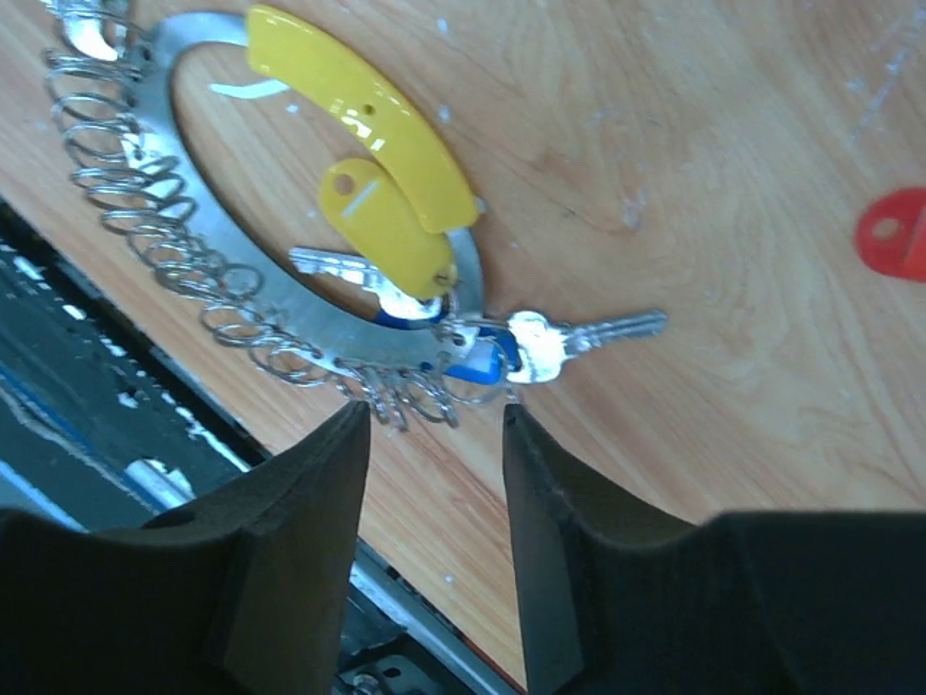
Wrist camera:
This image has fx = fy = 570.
A tight bounding box around the red tag near (891,225) must grow to also include the blue-tagged key near (483,365). Which side edge has to be pushed outward, the right or left one? Answer in JSON.
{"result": "left"}

From the camera's spot, on which side of the yellow tag near (362,201) should I tell someone to look for the red tag near (891,225), left or right? Answer in JSON.
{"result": "right"}

